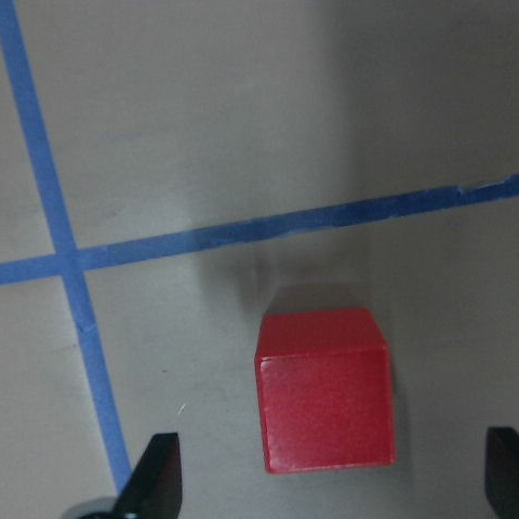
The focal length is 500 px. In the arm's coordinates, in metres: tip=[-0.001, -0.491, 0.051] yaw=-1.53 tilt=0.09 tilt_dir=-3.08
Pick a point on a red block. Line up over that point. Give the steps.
Red block: pixel (322, 364)
Where the gripper would land: (328, 435)
Gap right in the picture ~ -0.002 m
Gap up in the picture ~ 0.024 m
Picture right, in the arm's axes = (cos(yaw), sin(yaw)) = (cos(-1.53), sin(-1.53)) = (0.041, -0.999)
Picture up, in the arm's axes = (-sin(yaw), cos(yaw)) = (0.999, 0.041)
Move = gap right * picture right + gap up * picture up = -0.002 * (0.041, -0.999) + 0.024 * (0.999, 0.041) = (0.024, 0.003) m
New position = tip + move = (-0.001, -0.491) + (0.024, 0.003) = (0.023, -0.488) m
Length of the move = sqrt(0.024**2 + 0.003**2) = 0.024 m
Lined up before moving (within 0.02 m)? 0.024 >= 0.02, so no
